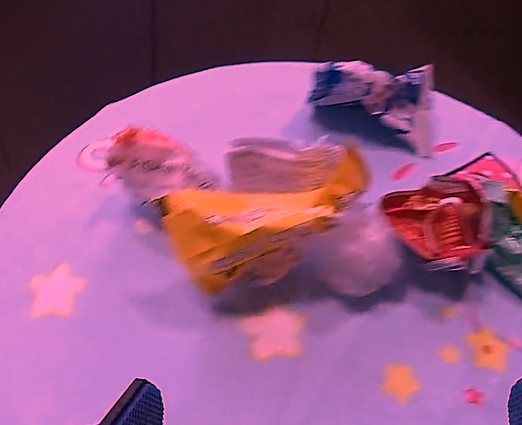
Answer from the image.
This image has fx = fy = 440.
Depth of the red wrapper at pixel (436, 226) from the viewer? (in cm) 27.7 centimeters.
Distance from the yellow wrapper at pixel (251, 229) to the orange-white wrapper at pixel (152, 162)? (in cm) 9.4 centimeters.
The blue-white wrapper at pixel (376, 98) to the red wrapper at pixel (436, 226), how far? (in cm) 12.2 centimeters.
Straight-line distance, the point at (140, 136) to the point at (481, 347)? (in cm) 25.3 centimeters.
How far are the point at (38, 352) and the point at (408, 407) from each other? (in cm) 21.2 centimeters.
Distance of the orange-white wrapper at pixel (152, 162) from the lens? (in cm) 27.0 centimeters.
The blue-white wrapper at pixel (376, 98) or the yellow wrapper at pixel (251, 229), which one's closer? The yellow wrapper.
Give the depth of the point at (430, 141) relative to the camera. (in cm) 37.8 centimeters.
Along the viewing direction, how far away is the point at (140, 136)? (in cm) 26.8 centimeters.
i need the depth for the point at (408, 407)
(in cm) 21.1 centimeters.
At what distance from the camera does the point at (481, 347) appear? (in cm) 23.8 centimeters.
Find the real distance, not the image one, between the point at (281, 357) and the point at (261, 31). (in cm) 71.9 centimeters.
